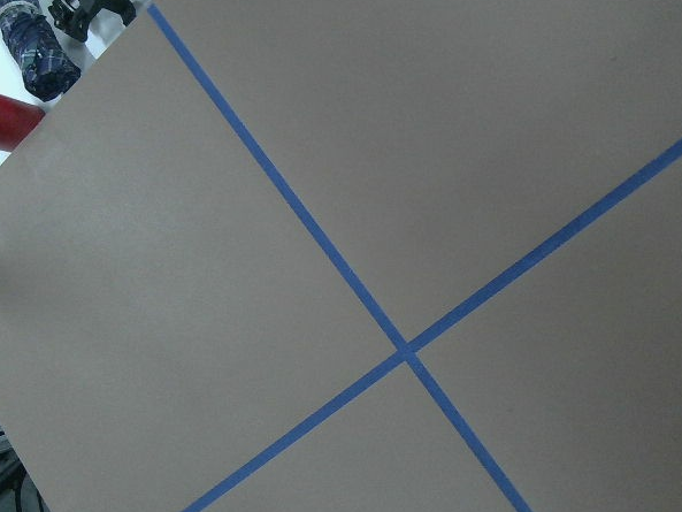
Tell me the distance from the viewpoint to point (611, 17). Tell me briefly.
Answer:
Roughly 38.8cm.
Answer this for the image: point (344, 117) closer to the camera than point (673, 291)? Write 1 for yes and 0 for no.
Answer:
0
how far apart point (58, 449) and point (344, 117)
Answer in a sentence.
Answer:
My estimate is 43.1cm.
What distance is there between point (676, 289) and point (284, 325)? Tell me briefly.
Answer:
Best guess: 30.3cm.
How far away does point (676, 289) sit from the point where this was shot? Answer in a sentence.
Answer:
It's roughly 37.4cm from the lens.
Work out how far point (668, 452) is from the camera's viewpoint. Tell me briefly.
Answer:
37.5cm.
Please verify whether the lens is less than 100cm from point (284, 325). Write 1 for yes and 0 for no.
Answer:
1
